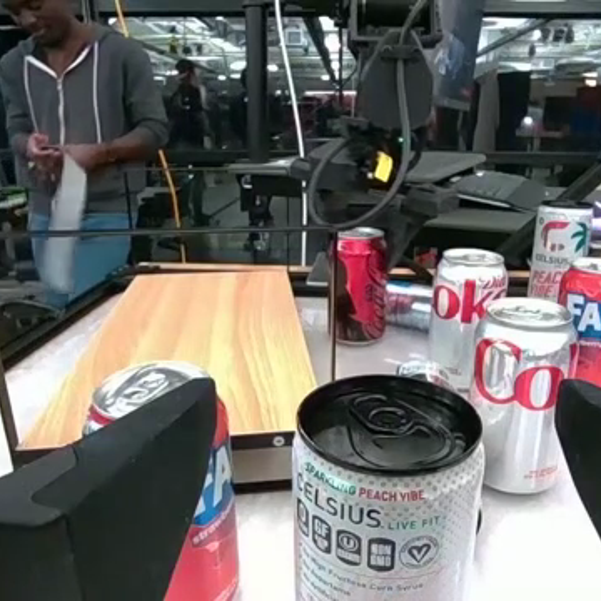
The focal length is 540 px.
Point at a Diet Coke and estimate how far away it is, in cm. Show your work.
Pixel: (526, 339)
Endpoints: (506, 492), (532, 300)
Apparent span = sqrt((532 - 506)^2 + (492 - 300)^2) = 194 px
Real span ≈ 12.6 cm
Distance = focal length * real span / apparent span = 540 * 12.6 / 194 = 35.1 cm
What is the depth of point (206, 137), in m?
3.386
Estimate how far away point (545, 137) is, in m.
3.420
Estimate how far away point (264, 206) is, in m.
1.230
